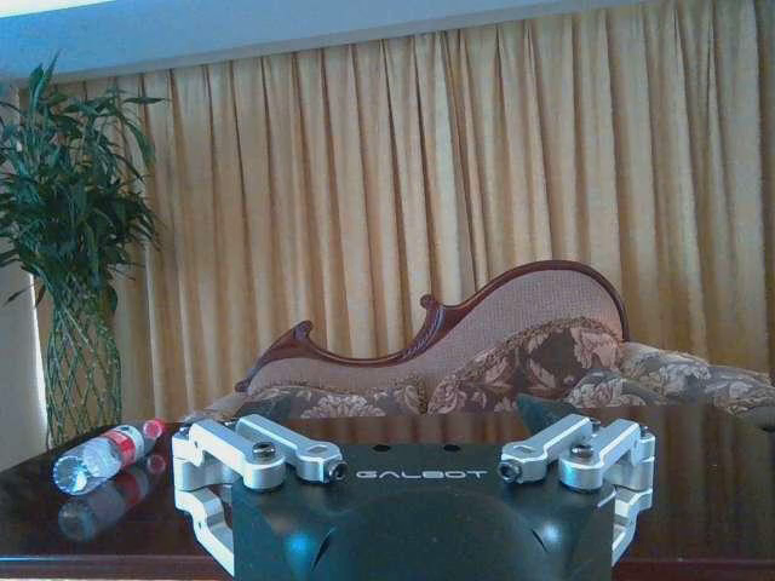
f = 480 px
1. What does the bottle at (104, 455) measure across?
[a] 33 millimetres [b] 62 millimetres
[b]
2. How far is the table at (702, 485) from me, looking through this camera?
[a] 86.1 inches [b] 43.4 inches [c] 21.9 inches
[c]
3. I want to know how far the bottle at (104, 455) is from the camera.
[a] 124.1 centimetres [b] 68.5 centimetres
[b]
